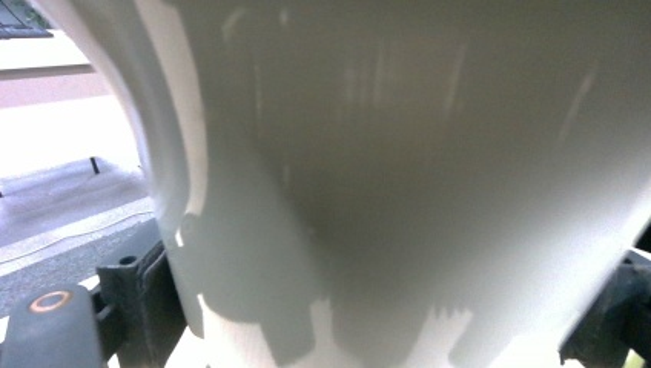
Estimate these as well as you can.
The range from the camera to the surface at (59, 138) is 123.7 centimeters.
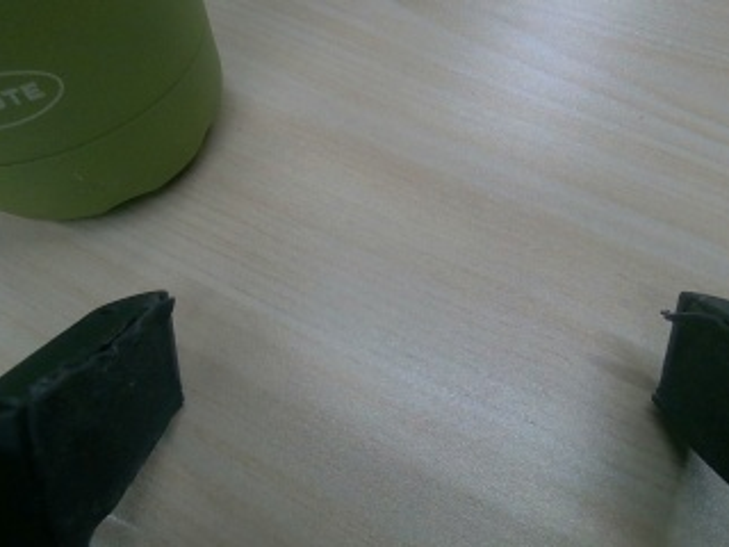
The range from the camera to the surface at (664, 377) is 8.1 centimeters.
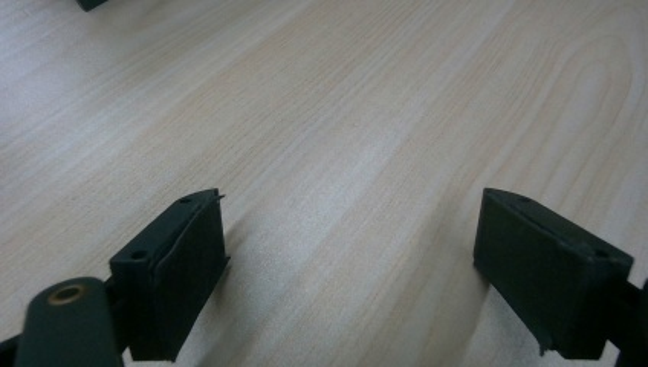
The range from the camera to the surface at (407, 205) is 11.4 centimeters.
